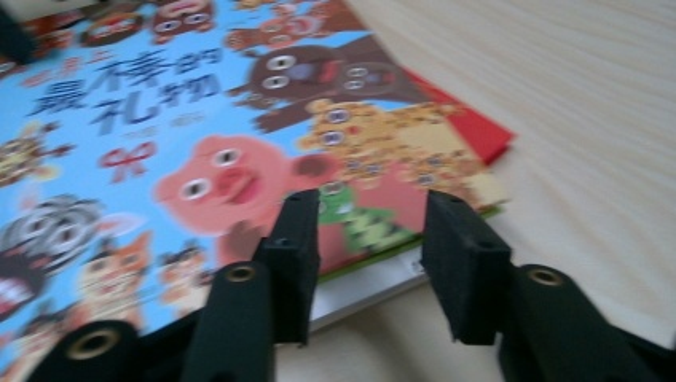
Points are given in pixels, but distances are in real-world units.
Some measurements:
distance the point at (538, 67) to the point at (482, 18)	2.3 inches
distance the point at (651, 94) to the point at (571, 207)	3.5 inches
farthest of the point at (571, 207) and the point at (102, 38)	the point at (102, 38)
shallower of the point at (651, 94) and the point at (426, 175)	the point at (426, 175)
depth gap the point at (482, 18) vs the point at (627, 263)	3.9 inches
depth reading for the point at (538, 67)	7.8 inches
